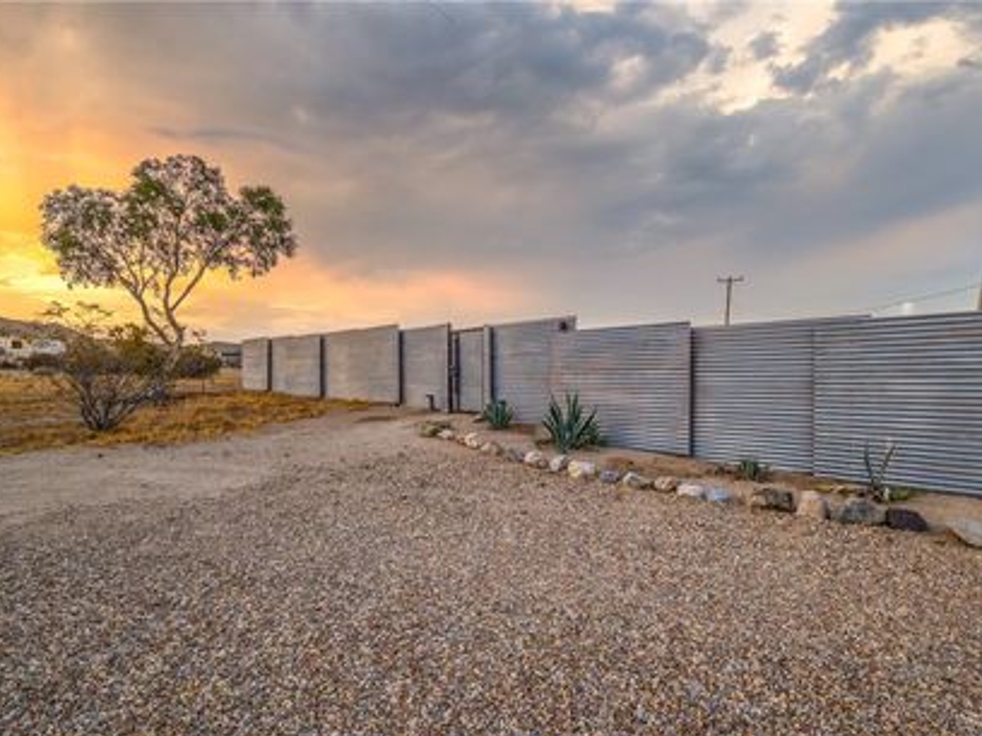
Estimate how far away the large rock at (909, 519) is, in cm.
406.6
